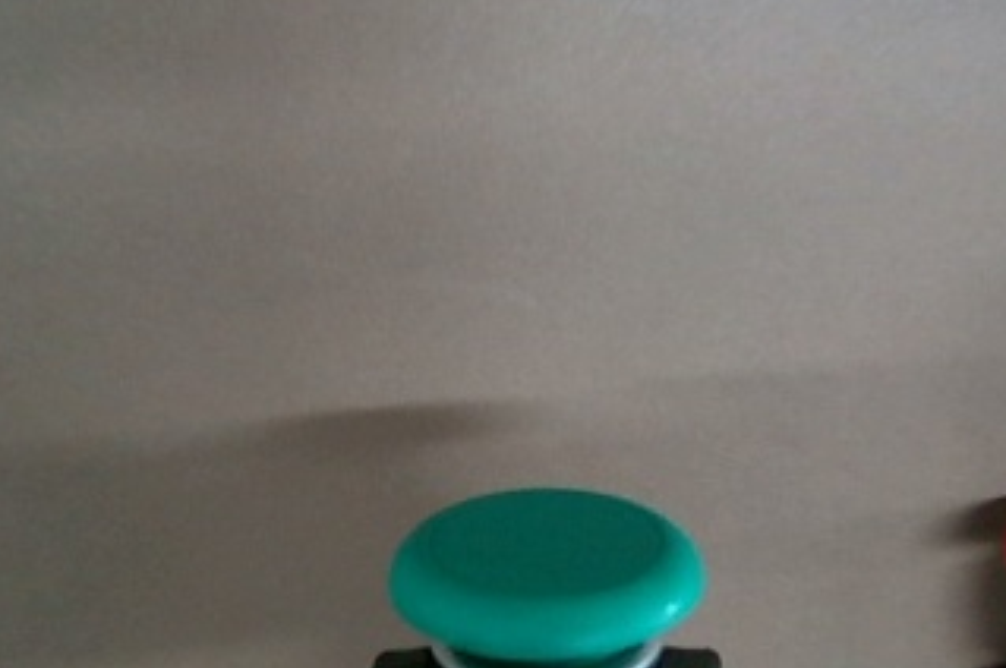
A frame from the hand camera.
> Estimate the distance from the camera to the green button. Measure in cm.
Roughly 14.5 cm
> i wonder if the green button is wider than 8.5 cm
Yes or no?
No
